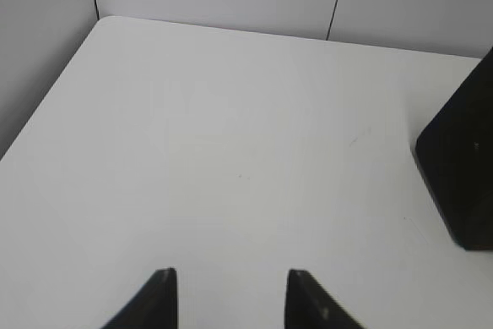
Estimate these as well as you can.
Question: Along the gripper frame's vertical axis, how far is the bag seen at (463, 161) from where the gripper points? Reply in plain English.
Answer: The TCP, moving up or down in gripper coordinates to center on the bag seen at (463, 161), needs to go 4.4 cm down.

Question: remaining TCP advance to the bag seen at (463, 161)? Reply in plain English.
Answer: The approach-axis offset between the TCP and the bag seen at (463, 161) is 29.2 cm.

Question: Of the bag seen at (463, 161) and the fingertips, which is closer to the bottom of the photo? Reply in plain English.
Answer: The fingertips are nearer the bottom of the photo than the bag seen at (463, 161).

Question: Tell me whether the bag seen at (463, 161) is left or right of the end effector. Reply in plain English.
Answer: To center on the bag seen at (463, 161), the arm must translate right.

